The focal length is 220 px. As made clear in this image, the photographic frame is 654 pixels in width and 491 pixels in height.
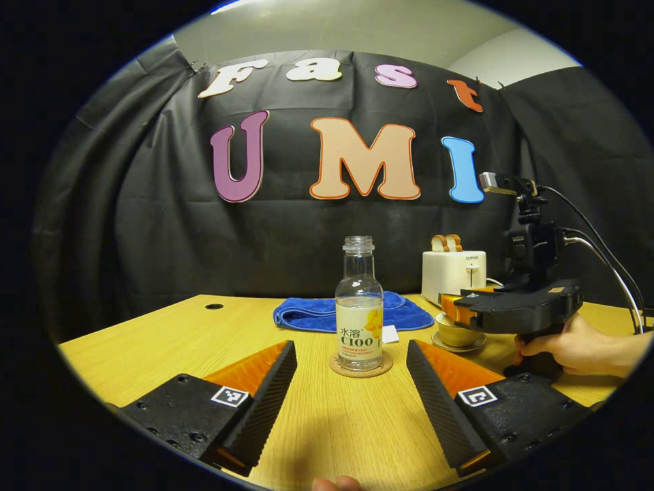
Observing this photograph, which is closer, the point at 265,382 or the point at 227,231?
the point at 265,382

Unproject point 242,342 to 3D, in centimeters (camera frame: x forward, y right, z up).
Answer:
(35.1, -16.3, -20.3)

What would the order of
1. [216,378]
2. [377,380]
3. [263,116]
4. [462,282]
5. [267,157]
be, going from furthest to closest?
[267,157] → [263,116] → [462,282] → [377,380] → [216,378]

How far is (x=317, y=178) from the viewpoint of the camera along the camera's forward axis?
0.63 meters

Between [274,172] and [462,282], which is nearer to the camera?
[462,282]

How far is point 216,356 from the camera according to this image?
0.927 feet

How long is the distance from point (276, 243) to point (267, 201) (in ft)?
0.50

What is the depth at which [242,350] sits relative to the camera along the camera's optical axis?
0.32 m

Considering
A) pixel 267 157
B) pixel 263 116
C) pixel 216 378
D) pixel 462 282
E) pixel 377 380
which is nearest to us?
pixel 216 378

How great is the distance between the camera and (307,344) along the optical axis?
1.189ft

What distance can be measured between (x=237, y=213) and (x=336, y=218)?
0.32 metres

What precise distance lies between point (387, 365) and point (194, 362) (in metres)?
0.30

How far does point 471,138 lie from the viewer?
643 millimetres

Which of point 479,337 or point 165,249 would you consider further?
point 165,249

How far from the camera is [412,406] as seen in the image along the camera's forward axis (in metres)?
0.16

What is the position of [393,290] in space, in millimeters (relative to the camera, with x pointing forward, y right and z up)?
(674, 215, -169)

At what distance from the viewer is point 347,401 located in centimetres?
19.1

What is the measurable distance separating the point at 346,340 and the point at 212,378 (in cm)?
20.3

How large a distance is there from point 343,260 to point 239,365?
56.9cm

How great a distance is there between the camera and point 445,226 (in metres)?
0.66

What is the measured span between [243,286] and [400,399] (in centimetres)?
62.7

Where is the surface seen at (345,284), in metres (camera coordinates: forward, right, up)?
(0.267, 0.022, -0.055)

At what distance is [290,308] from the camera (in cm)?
45.9
